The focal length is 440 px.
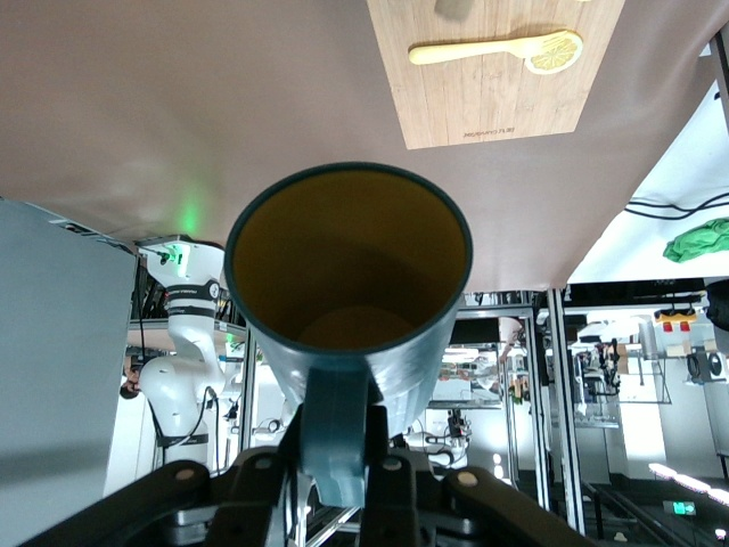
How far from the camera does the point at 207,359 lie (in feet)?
3.597

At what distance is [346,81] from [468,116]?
0.553 feet

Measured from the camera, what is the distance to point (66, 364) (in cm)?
161.4

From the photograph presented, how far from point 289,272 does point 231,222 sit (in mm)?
854

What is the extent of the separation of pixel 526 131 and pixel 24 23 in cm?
60.7

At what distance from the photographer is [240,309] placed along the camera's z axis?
0.141 meters

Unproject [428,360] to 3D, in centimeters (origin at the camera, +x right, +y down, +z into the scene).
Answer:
(2.0, 2.8, 14.8)

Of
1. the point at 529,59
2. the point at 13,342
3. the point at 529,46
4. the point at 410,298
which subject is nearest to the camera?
the point at 410,298

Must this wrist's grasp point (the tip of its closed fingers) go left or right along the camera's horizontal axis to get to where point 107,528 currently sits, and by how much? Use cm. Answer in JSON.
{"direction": "left", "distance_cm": 4.3}

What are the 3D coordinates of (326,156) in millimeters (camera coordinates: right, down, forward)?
(-68, -198, 720)

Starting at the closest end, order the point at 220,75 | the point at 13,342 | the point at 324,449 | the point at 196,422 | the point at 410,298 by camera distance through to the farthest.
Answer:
the point at 324,449, the point at 410,298, the point at 220,75, the point at 196,422, the point at 13,342

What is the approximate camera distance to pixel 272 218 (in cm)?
17.6

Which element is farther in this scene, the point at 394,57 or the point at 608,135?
the point at 608,135

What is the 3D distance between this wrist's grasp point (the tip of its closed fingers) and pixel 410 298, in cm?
8.4

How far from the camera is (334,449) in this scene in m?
0.120

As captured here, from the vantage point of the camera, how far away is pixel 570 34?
44.6cm

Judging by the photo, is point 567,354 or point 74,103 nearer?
point 74,103

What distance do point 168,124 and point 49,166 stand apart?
0.279 meters

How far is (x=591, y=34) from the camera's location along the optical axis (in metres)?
0.450

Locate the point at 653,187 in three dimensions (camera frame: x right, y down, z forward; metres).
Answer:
(0.541, -0.172, 0.830)

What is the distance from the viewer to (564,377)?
1.529 metres

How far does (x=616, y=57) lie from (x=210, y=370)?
1.002 meters

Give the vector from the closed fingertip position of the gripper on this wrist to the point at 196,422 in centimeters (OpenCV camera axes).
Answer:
(-38.5, 26.9, 84.8)

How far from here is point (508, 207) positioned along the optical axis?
91.2cm

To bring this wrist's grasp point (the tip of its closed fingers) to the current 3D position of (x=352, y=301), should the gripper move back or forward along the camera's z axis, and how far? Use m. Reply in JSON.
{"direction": "forward", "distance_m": 0.071}

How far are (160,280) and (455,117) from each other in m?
0.873

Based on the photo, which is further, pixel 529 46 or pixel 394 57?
pixel 394 57
